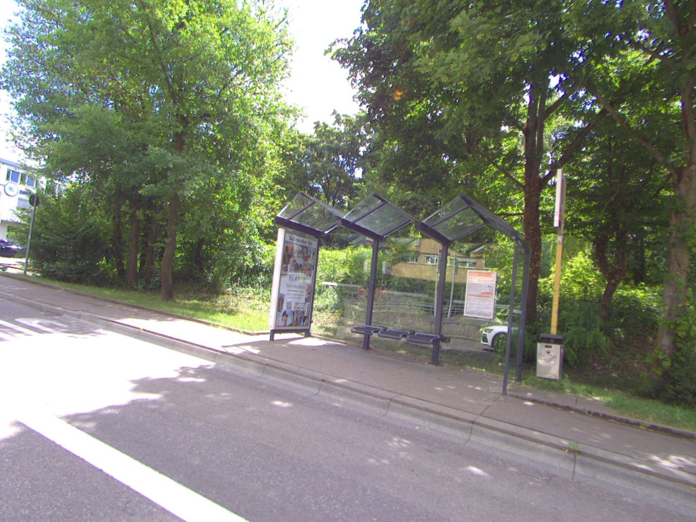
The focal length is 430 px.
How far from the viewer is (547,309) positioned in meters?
11.8

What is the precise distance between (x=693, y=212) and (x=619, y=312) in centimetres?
546

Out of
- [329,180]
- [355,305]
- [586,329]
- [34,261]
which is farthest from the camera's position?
[329,180]

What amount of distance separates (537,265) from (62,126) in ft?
40.8

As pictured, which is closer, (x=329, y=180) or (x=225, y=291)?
(x=225, y=291)

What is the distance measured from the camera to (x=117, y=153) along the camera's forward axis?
10.7 m

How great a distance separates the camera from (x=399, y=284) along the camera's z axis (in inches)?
593

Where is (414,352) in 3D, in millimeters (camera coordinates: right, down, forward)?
(1598, 2123, 10353)

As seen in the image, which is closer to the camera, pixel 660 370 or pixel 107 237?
pixel 660 370

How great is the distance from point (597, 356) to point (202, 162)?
35.9 feet

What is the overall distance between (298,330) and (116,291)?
890 centimetres

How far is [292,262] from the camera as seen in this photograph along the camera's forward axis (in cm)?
903

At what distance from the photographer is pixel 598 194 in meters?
9.33

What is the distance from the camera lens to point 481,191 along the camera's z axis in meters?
12.2

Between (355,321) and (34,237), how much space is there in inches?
519

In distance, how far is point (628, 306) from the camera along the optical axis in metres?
12.2

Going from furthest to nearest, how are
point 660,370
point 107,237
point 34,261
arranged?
1. point 107,237
2. point 34,261
3. point 660,370

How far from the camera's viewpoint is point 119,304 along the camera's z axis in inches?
445

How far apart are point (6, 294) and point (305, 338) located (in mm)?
7651

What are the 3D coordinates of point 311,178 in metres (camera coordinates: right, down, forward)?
(-2.63, -5.66, 30.62)

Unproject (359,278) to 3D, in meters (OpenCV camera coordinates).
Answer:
(0.40, 0.62, 15.47)

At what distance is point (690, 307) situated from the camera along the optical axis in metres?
7.59
